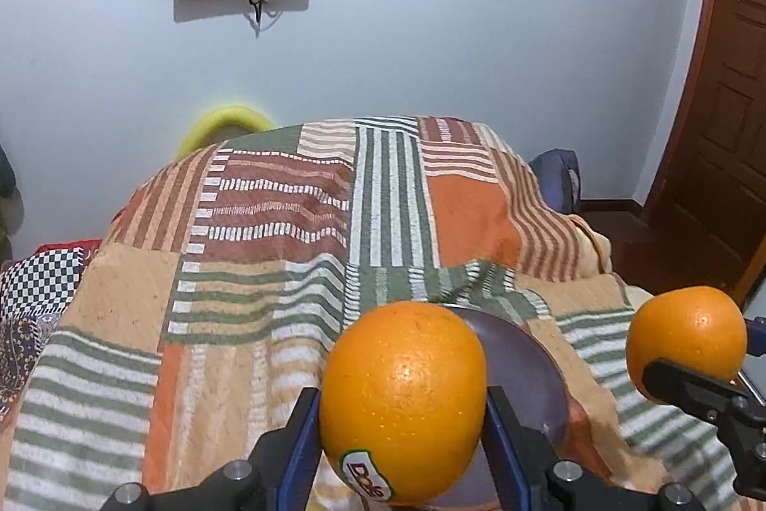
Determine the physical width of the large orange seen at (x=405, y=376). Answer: 1.8 inches.
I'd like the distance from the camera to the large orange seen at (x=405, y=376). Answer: 3.8 inches.
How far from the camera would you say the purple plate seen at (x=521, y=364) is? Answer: 12.7 inches.
